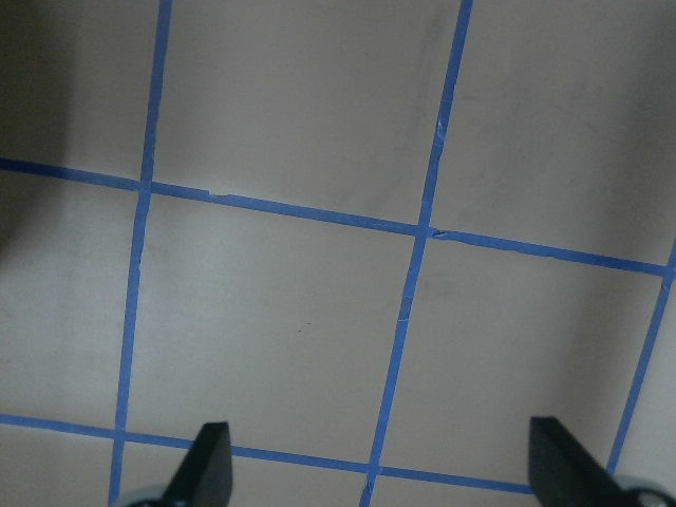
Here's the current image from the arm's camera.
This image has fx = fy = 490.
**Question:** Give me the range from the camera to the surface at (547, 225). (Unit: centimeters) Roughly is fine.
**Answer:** ~45 centimeters

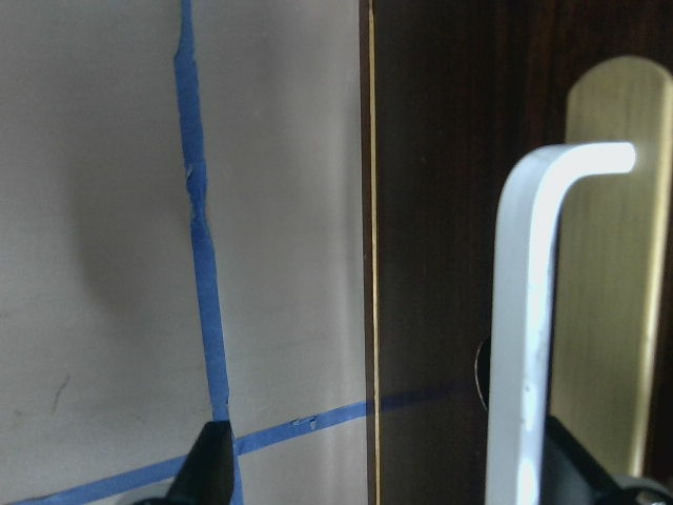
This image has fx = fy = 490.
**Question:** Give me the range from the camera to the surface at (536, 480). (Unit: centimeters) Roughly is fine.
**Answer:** ~13 centimeters

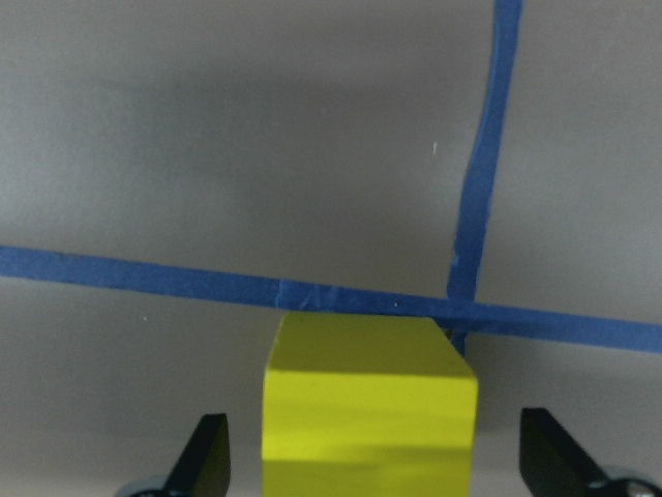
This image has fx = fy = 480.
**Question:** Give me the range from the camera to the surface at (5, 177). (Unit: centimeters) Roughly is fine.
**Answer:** ~16 centimeters

